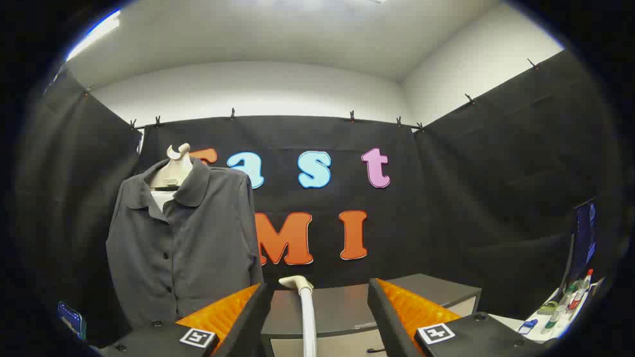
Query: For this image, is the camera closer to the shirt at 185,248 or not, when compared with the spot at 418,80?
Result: Yes.
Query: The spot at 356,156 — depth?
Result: Approximately 4.6 ft.
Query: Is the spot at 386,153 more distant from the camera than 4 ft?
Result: Yes.
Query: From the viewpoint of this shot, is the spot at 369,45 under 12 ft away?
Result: Yes.
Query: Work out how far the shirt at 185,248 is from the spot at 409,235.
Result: Approximately 4.3 ft.
